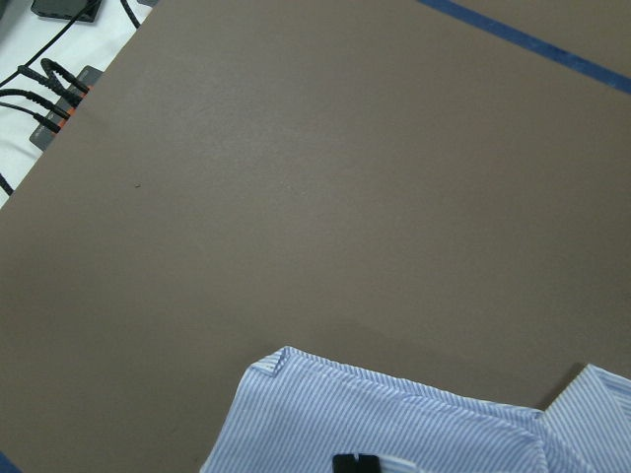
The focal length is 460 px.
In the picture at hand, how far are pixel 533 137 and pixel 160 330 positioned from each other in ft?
0.84

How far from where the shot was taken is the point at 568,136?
0.893 feet

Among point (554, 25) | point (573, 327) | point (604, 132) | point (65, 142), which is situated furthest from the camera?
point (65, 142)

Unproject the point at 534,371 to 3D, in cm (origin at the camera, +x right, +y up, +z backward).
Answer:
(11.7, -7.3, -24.4)

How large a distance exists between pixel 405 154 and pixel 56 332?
24.8cm

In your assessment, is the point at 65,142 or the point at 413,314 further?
the point at 65,142

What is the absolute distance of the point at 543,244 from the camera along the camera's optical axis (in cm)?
25.9

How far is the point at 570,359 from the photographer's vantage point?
0.796 feet

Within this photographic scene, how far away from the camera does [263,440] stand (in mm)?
247

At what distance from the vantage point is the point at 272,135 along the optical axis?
0.30 m

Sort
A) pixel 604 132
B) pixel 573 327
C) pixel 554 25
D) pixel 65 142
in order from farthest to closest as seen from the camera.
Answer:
pixel 65 142
pixel 554 25
pixel 604 132
pixel 573 327

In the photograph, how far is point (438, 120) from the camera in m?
0.29

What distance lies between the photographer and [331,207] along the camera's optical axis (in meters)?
0.28

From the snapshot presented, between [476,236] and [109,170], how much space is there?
243 mm

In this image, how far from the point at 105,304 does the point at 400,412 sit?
0.19 metres

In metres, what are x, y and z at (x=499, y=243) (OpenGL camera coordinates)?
(0.105, -0.005, -0.263)

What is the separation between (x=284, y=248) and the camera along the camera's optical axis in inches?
11.04

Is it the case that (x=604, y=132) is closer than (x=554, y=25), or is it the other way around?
(x=604, y=132)

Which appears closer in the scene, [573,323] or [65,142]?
[573,323]

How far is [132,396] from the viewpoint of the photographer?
0.892ft

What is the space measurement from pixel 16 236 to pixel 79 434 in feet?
0.46

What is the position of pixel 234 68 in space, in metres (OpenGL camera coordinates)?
(-0.057, 0.116, -0.317)

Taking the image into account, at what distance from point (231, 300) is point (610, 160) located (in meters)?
0.24
